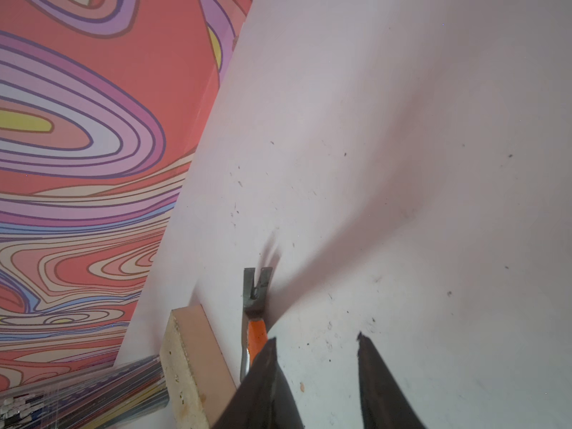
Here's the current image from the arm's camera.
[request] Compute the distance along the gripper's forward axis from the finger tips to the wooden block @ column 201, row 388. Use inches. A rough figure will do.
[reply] 4 inches
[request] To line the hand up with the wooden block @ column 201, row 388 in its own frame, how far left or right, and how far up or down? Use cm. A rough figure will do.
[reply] 13 centimeters to the left; 20 centimeters down
